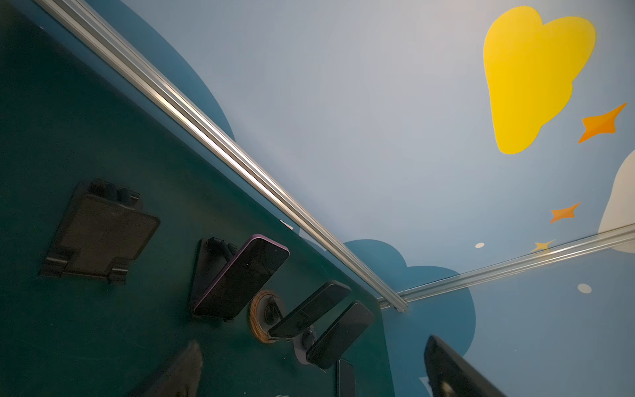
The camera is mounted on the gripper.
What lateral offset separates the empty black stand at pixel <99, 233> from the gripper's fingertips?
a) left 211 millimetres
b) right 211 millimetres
a
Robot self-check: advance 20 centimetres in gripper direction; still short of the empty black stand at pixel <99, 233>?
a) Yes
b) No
b
